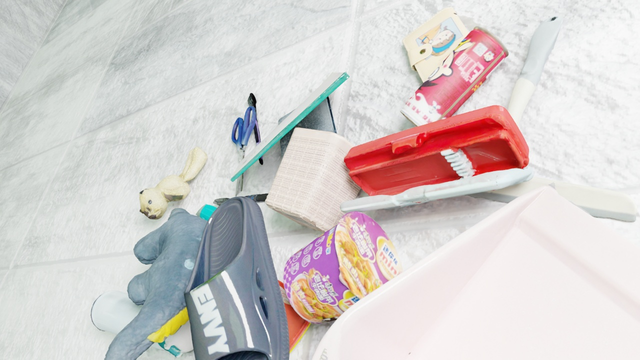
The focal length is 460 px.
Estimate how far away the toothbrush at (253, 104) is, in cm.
81.2
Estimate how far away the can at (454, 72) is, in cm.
55.7
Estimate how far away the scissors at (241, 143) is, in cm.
78.8
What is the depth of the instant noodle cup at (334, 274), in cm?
50.3
